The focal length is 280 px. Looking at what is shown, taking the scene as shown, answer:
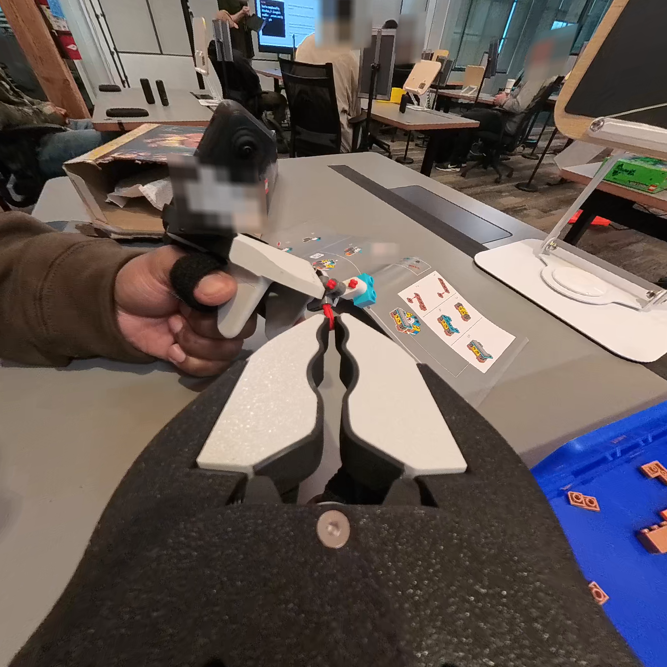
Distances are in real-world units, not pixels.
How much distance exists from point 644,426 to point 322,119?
2.375 m

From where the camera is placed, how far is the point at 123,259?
210 millimetres

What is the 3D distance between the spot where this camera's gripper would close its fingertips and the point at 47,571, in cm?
20.6

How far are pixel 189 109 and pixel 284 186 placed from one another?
163.4 centimetres

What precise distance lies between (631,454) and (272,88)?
5878mm

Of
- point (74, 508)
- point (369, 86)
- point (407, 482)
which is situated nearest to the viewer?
point (407, 482)

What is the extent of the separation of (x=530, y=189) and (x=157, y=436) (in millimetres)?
4216

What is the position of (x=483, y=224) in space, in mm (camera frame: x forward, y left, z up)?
(499, -266, 193)

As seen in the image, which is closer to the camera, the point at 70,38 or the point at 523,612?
the point at 523,612

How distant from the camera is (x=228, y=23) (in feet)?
9.248

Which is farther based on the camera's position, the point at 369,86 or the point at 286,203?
the point at 369,86

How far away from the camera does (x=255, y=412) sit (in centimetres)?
7.6

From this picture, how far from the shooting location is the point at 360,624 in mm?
40

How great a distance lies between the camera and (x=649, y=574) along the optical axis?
0.162 metres

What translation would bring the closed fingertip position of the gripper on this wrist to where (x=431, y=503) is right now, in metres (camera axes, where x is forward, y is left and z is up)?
(-0.086, -0.021, -0.044)

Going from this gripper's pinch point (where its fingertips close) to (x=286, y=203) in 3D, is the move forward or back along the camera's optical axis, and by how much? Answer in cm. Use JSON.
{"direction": "forward", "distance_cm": 36.9}

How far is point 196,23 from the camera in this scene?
1550mm

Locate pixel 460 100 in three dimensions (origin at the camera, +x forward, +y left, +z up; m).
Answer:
(4.151, -1.878, 3.455)

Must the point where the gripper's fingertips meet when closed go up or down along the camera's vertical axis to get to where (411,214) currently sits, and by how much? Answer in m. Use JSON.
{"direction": "up", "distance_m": 0.208}

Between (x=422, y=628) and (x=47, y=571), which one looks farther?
(x=47, y=571)

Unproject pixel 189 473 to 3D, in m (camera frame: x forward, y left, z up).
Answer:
(0.062, 0.032, -0.031)

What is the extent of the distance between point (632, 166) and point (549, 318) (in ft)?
4.555

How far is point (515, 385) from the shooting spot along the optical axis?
256 millimetres

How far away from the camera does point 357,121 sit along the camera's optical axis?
6.452 feet

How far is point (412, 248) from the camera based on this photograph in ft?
1.392

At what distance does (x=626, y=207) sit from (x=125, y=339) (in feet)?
6.094

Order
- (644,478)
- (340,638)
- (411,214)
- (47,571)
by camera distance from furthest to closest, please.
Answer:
1. (411,214)
2. (644,478)
3. (47,571)
4. (340,638)
